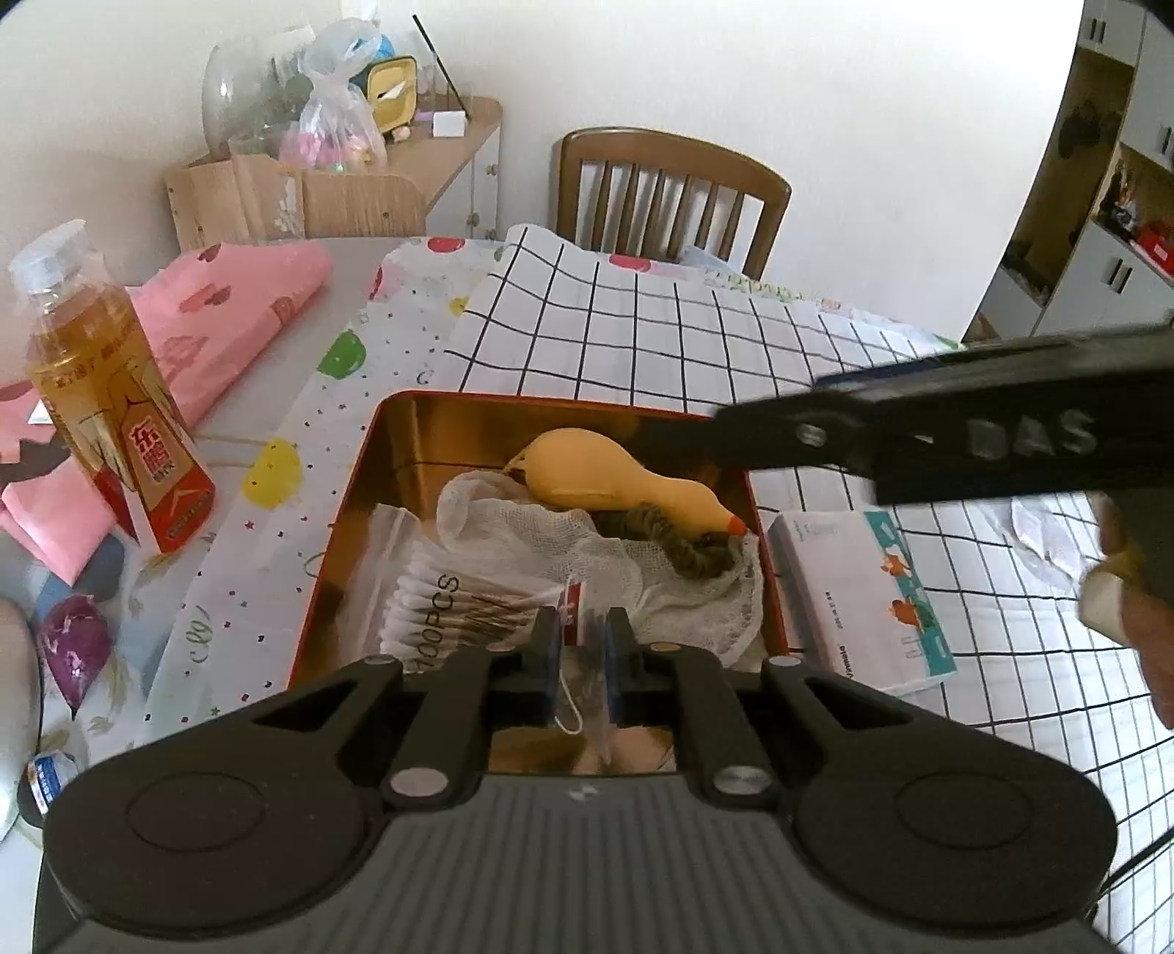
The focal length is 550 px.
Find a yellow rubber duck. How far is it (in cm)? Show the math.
Position in the image: (569, 468)
Endpoints: (515, 455), (720, 503)
Size in pixels = sqrt((720 - 515)^2 + (503 - 455)^2) = 211 px
Actual size: about 10.5 cm
Depth = focal length * actual size / size in pixels = 550 * 10.5 / 211 = 27.4 cm
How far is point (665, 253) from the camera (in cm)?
107.1
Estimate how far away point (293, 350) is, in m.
0.377
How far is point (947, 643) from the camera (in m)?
0.271
